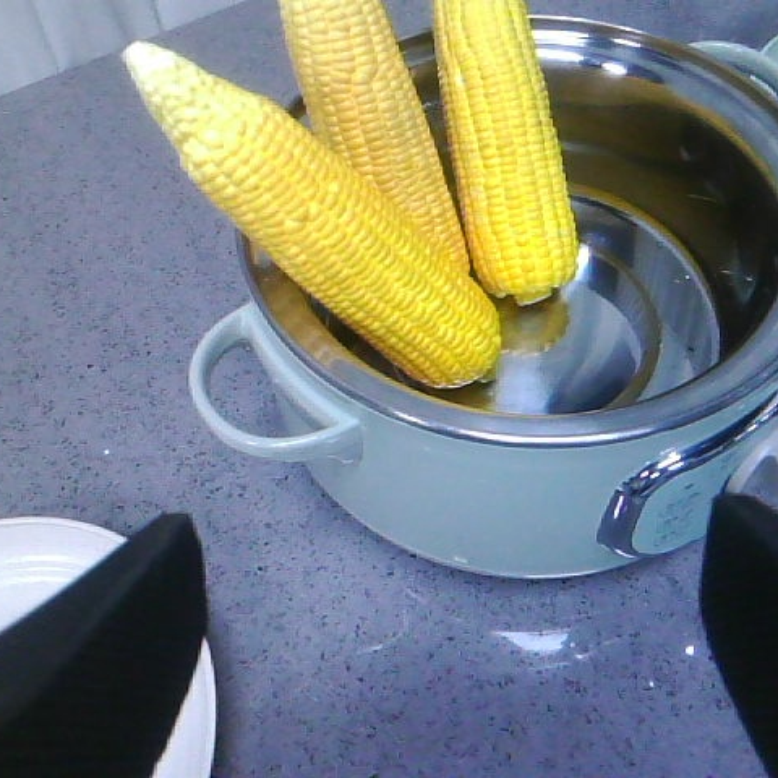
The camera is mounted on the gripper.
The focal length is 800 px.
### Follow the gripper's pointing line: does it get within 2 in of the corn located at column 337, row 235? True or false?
true

